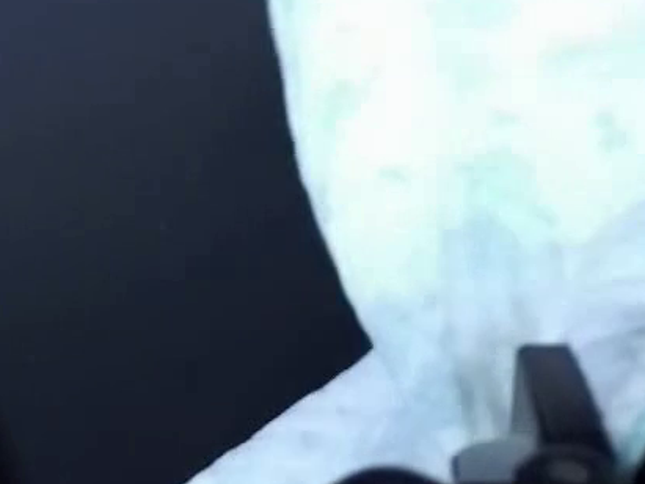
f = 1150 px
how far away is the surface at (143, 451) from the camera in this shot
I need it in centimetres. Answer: ~39.0 cm
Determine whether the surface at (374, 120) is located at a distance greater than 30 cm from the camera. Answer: nope
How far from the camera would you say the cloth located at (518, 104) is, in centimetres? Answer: ~18.0 cm
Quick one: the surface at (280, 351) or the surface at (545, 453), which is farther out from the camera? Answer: the surface at (280, 351)
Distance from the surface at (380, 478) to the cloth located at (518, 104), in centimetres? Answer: ~8.0 cm
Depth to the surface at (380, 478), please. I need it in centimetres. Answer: ~12.0 cm
